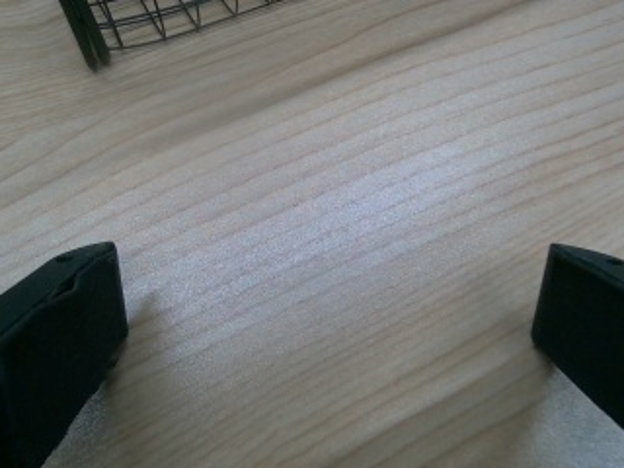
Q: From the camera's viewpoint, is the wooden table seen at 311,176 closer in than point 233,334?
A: no
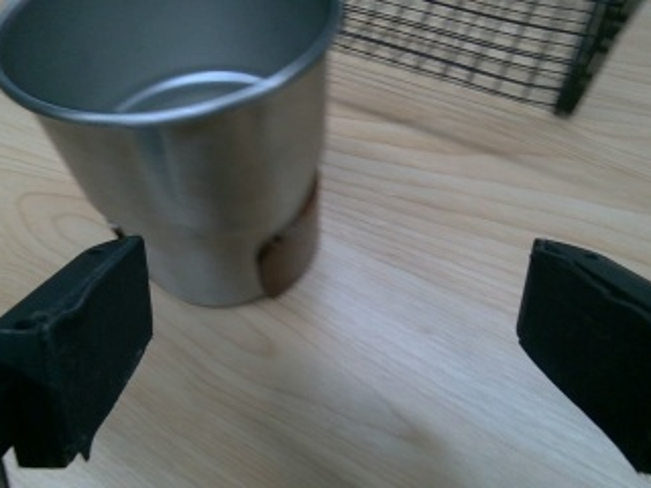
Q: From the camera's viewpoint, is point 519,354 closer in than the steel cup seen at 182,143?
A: no
